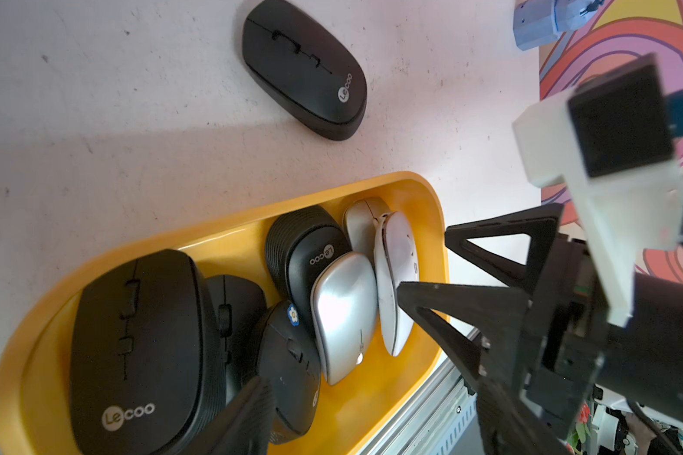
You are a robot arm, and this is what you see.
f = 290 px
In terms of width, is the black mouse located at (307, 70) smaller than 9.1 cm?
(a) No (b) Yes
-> (b)
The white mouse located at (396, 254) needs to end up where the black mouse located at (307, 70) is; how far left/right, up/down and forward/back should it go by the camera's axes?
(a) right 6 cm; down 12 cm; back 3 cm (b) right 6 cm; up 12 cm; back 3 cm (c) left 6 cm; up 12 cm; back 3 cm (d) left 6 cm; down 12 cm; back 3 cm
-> (c)
